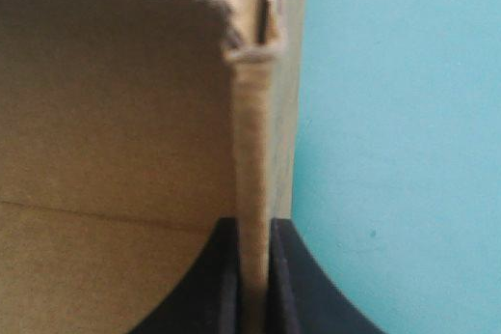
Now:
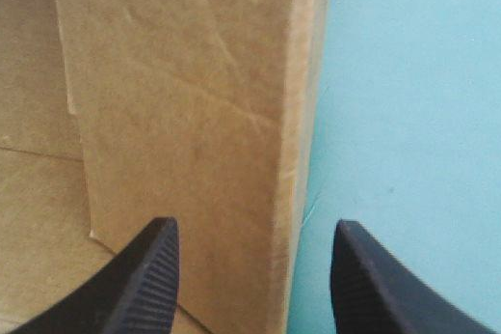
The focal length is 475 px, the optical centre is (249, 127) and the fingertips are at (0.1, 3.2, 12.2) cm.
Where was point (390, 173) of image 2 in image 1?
[373, 213]
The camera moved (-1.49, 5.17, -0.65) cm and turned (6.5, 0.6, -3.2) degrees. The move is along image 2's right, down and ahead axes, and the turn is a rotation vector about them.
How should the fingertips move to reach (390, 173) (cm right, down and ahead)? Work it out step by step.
In image 1: (373, 213)
Lens distortion: small
Corrected for the turn = (373, 213) rotated by (-6.5, -0.6, 3.2) degrees = (364, 277)
Disparity in y = 277 - 173 = 104 px
Pixels from centre = 277 - 127 = 150 px
Depth = (focal length × move down - pixels from centre × move ahead) / disparity = (475 × 5.17 - 150 × (-0.65)) / 104 = (2455.75 - (-97.5)) / 104 = 2553.25 / 104 = 24.6 cm
Right of the camera = (x - centre x) × depth / focal length = (390 - 249) × 24.6 / 475 = 7.3 cm
Down from the camera = (y - centre y) × depth / focal length = (173 - 127) × 24.6 / 475 = 2.4 cm
From the fingertips = (right, down, depth) - fingertips = (7.3, 2.4, 24.6) - (0.1, 3.2, 12.2) = (7.2, -0.8, 12.4) cm
Is that point where the fingertips would close? no
